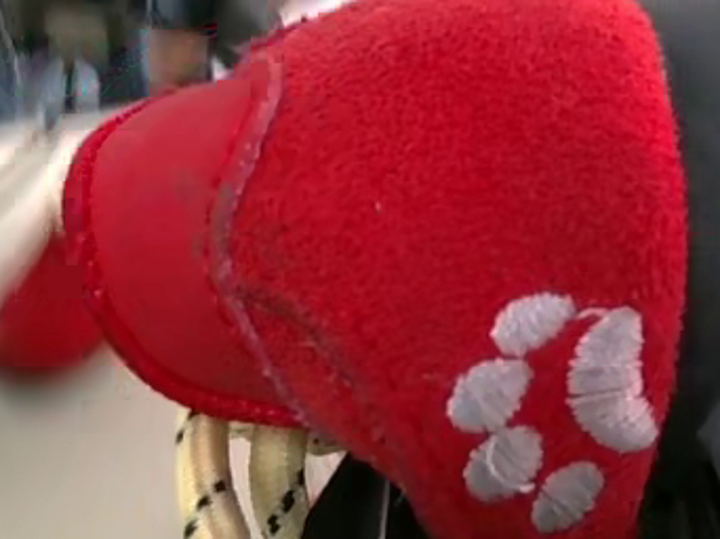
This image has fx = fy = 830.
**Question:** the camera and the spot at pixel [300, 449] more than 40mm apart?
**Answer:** yes

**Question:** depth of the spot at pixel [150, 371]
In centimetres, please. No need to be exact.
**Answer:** Depth: 8cm.

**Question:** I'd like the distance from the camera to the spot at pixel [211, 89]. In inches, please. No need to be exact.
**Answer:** The spot at pixel [211, 89] sits about 3in away.

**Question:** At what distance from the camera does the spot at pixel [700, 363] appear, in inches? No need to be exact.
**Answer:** It's roughly 2in from the lens.

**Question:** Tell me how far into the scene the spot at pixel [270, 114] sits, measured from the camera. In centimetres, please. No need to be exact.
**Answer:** It's roughly 6cm from the lens.

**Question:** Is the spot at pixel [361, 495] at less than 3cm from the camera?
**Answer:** no

